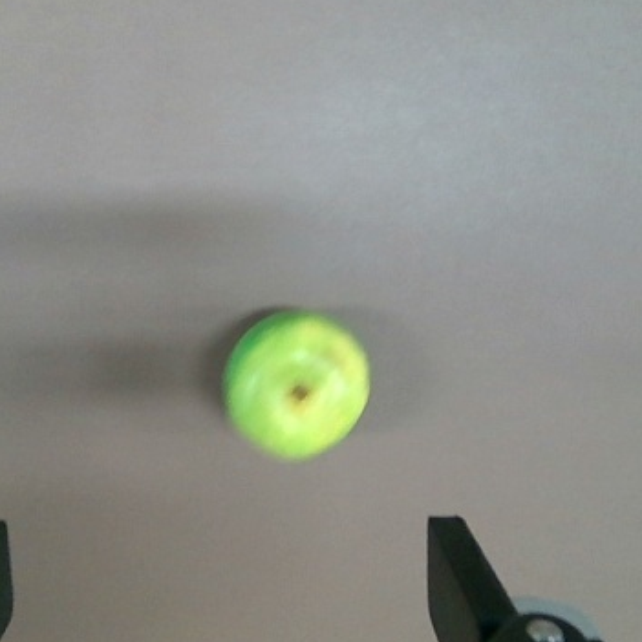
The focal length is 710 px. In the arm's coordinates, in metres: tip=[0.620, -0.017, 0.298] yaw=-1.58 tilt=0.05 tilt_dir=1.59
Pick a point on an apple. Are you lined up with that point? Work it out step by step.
Apple: pixel (295, 370)
Spot straight below the gripper: (265, 330)
Offset right in the picture: about 0.016 m
Offset up in the picture: about -0.019 m
Picture right, in the arm's axes = (cos(yaw), sin(yaw)) = (cos(-1.58), sin(-1.58)) = (-0.009, -1.000)
Picture up, in the arm's axes = (-sin(yaw), cos(yaw)) = (1.000, -0.009)
Move = offset right * picture right + offset up * picture up = 0.016 * (-0.009, -1.000) + (-0.019) * (1.000, -0.009) = (-0.019, -0.016) m
Target = tip + move = (0.620, -0.017) + (-0.019, -0.016) = (0.601, -0.033) m
Distance to move = sqrt((-0.019)^2 + (-0.016)^2) = 0.025 m
Lined up (within 0.02 m)? 0.025 >= 0.02, so no
